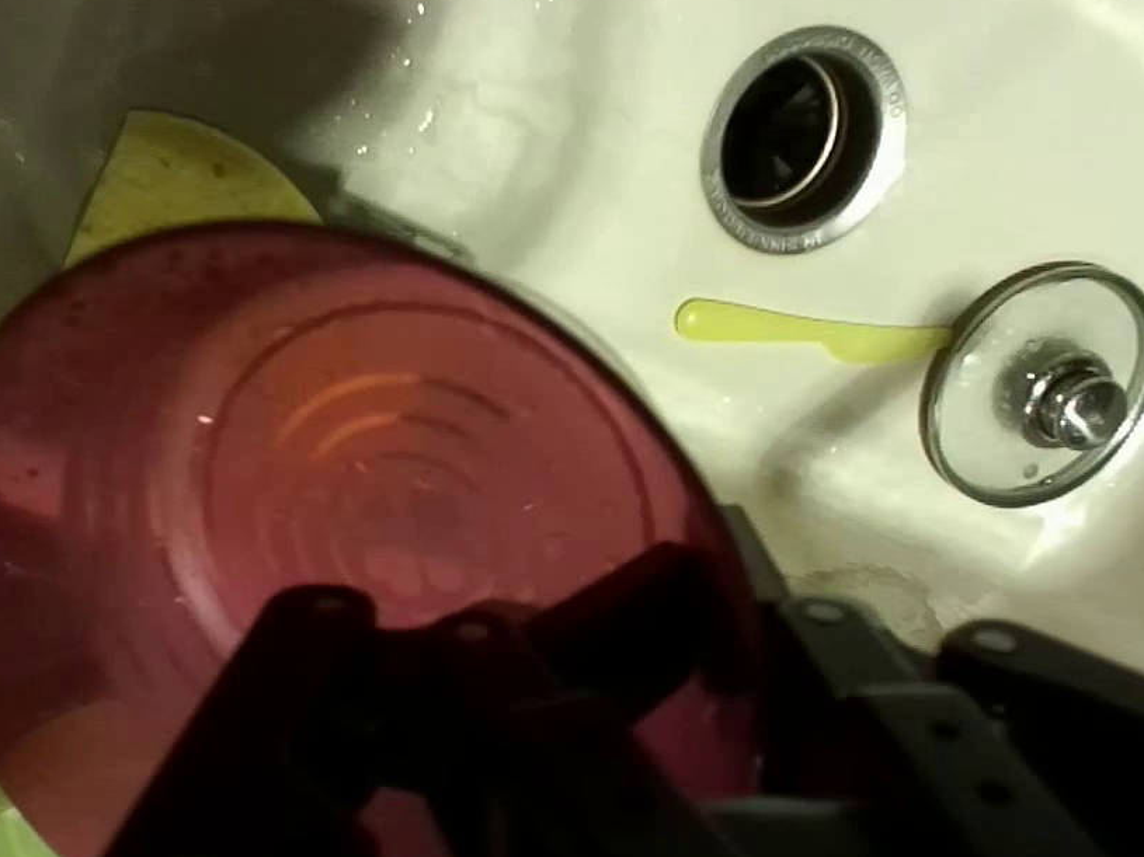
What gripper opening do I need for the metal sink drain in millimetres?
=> 112 mm.
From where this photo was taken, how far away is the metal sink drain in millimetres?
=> 527 mm.
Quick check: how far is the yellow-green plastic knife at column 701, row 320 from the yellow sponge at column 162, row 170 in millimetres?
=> 329 mm.
